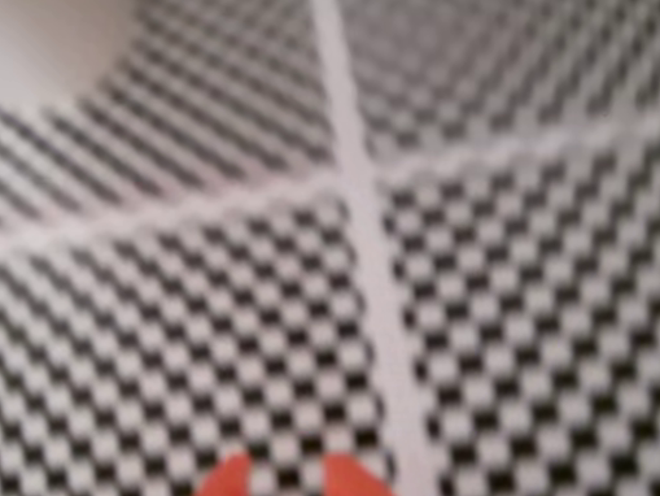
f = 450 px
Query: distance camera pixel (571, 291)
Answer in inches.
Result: Approx. 4.5 inches.
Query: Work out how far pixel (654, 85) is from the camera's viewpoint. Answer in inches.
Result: Approx. 4.9 inches.
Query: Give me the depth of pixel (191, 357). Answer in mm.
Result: Approx. 112 millimetres.
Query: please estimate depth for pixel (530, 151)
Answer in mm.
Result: Approx. 117 millimetres.
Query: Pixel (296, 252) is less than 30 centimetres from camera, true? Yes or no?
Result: Yes.
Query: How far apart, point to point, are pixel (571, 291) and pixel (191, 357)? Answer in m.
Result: Approx. 0.096 metres.
